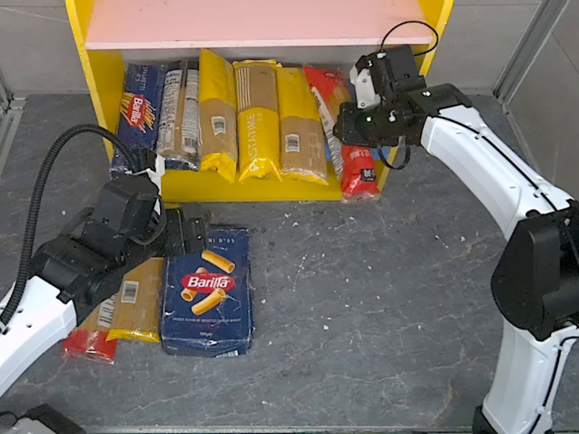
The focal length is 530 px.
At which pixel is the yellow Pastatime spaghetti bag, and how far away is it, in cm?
(258, 83), 102.3 cm
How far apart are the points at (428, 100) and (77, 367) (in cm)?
67.2
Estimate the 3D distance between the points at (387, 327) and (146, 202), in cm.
52.5
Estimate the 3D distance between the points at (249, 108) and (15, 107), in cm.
60.1
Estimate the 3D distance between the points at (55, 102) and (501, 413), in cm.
102.1
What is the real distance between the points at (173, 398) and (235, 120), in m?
0.475
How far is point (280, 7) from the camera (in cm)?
78.7
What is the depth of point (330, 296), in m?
0.920
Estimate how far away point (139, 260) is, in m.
0.637
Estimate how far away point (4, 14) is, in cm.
110.1
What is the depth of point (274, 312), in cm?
90.3
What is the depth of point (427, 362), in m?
0.849
